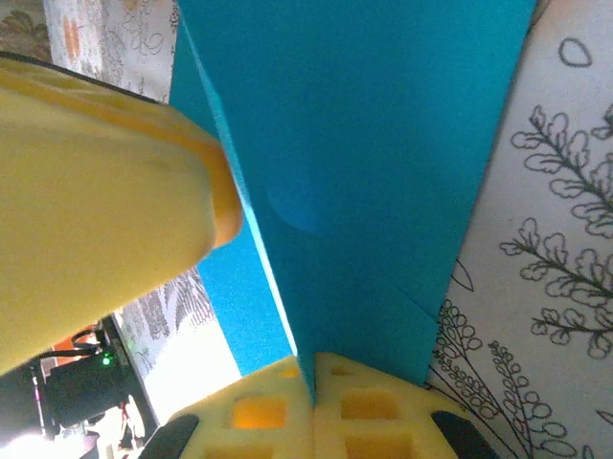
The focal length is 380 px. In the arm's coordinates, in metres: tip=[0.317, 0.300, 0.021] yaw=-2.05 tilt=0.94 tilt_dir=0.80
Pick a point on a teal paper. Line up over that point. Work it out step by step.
Teal paper: pixel (356, 107)
Going straight down, the gripper lands at: (342, 358)
Offset right in the image: about 0.021 m
Offset up in the image: about 0.060 m
Image right, in the arm's axes = (cos(yaw), sin(yaw)) = (cos(-2.05), sin(-2.05)) = (-0.461, -0.887)
Image up, in the arm's axes = (-sin(yaw), cos(yaw)) = (0.887, -0.461)
Move = offset right * image right + offset up * image up = 0.021 * (-0.461, -0.887) + 0.060 * (0.887, -0.461) = (0.044, -0.046) m
Target = tip + move = (0.317, 0.300) + (0.044, -0.046) = (0.361, 0.254) m
Distance to move = sqrt(0.044^2 + (-0.046)^2) = 0.064 m
Lined up before moving (within 0.02 m)? 0.064 >= 0.02, so no
